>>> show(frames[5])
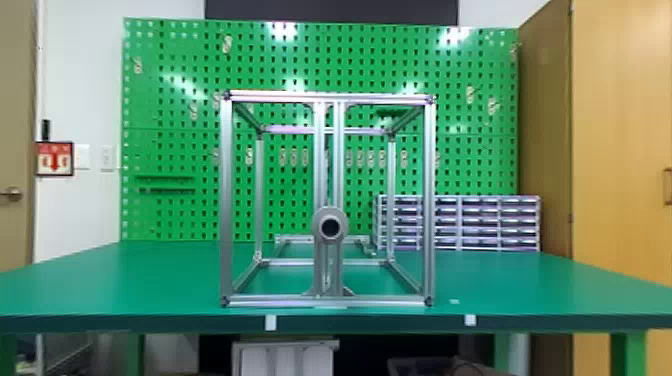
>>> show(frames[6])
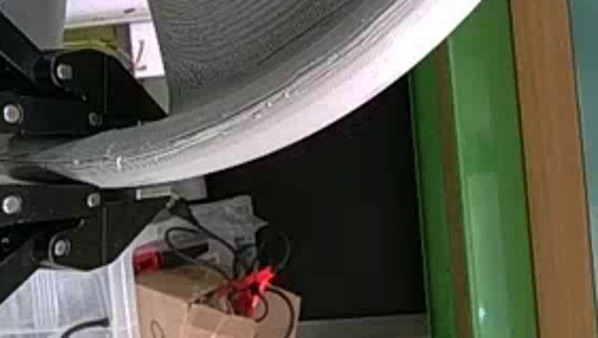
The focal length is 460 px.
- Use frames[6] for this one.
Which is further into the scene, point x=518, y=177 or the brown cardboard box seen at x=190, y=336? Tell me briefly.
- I think the brown cardboard box seen at x=190, y=336.
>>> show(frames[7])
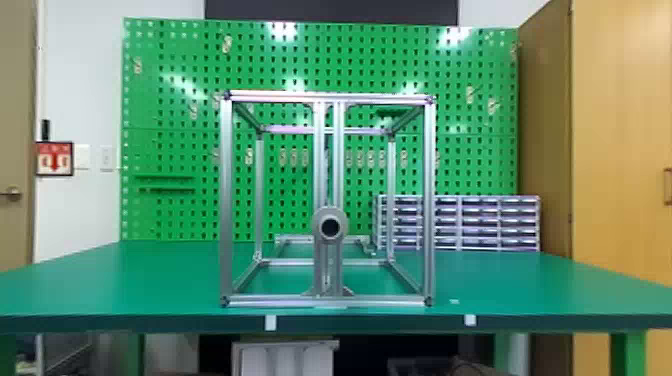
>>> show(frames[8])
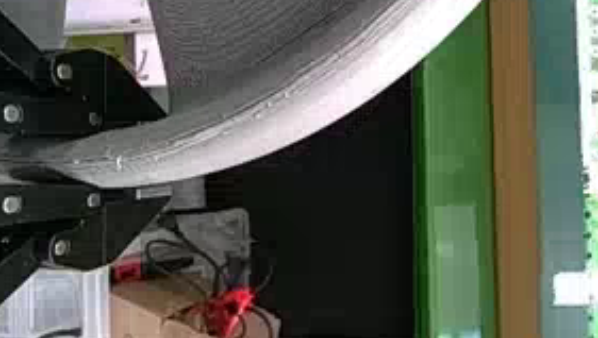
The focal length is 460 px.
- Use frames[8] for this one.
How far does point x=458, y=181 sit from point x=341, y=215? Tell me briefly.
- 808 mm
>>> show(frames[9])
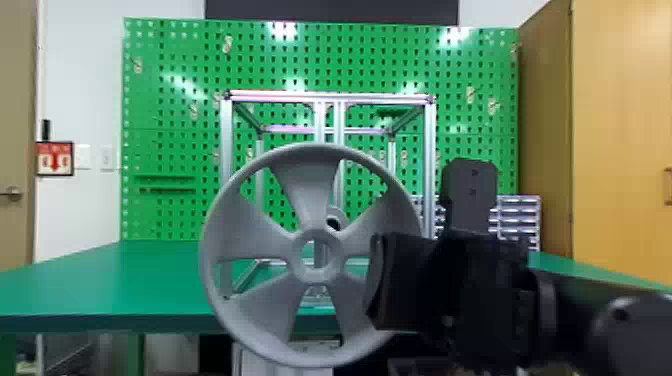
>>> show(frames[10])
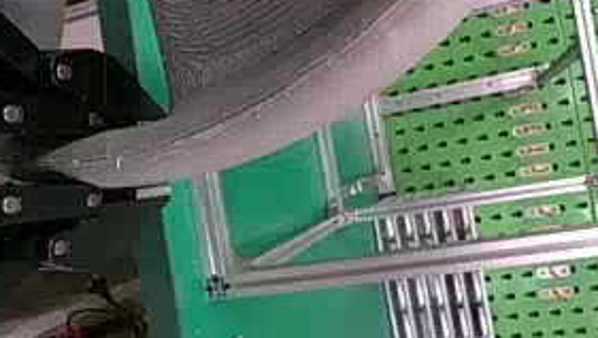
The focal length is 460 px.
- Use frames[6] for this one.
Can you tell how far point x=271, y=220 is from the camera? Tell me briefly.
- The depth is 1240 mm.
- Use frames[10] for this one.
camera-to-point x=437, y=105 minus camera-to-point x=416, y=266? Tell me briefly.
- Point x=437, y=105 sits 779 mm further back.
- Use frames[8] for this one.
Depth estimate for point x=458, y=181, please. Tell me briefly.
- I'd estimate 392 mm.
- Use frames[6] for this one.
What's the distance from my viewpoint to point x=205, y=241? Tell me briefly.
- It's roughly 817 mm from the lens.
